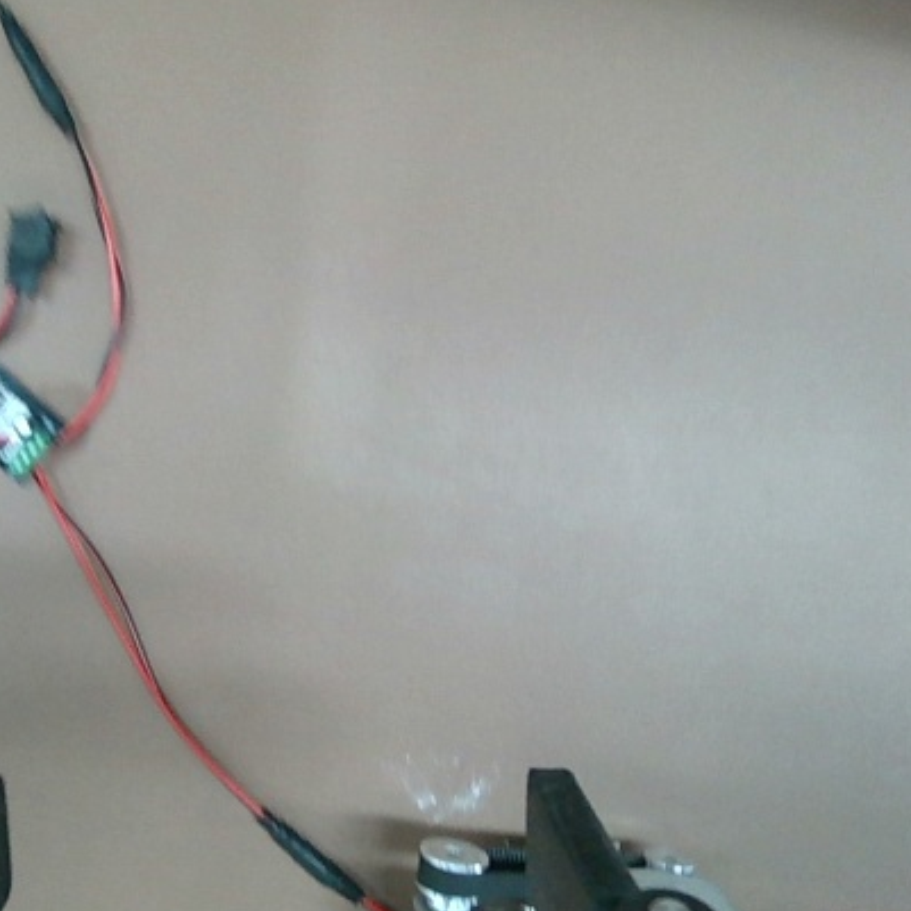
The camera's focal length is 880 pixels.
The TCP must translate sideways to align with the small circuit board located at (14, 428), by 13.3 cm left.
By my estimate, the small circuit board is 40.1 cm from the camera.
